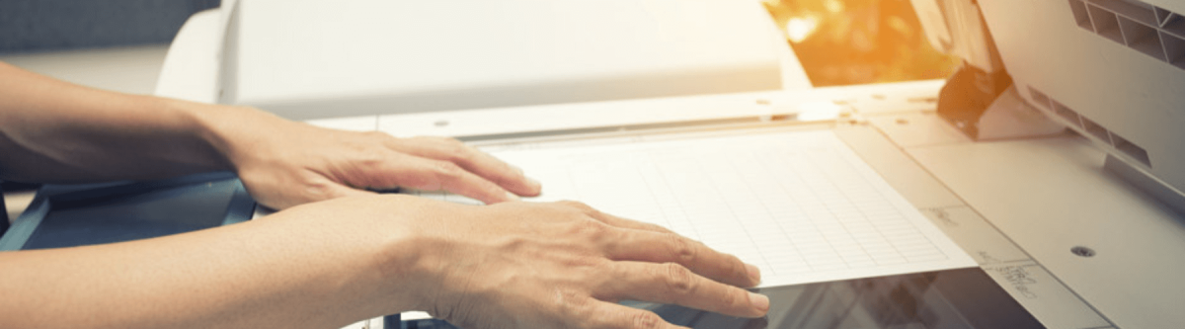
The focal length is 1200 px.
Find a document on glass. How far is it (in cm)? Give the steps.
Pixel: (749, 202)
Edge pixels: (488, 149), (972, 263)
Apparent size = √((972 − 488)² + (263 − 149)²) = 497 px
Physical size ≈ 25.0 cm
Distance from the camera = focal length × physical size ÷ apparent size = 1200 × 25.0 ÷ 497 = 60.4 cm
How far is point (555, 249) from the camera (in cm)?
50.2
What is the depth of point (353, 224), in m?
0.476
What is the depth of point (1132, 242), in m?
0.560
